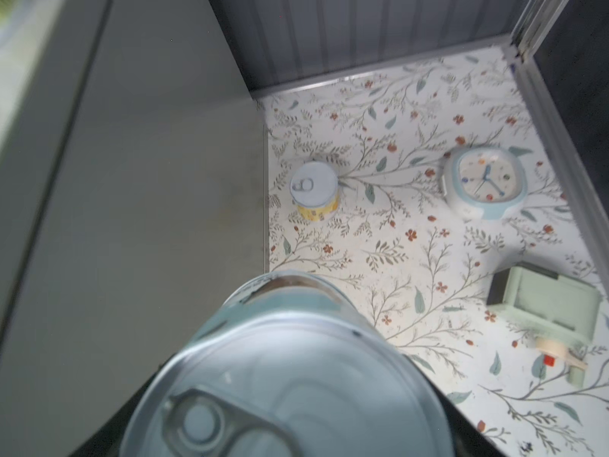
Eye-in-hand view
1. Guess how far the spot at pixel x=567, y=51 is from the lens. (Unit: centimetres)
43.7 cm
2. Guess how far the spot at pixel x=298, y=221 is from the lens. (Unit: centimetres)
44.4 cm
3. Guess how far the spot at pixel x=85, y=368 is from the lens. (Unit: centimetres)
11.7 cm
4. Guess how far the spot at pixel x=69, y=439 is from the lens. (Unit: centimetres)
10.8 cm
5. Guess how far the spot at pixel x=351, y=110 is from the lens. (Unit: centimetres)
49.7 cm
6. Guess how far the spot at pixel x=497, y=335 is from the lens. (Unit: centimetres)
34.4 cm
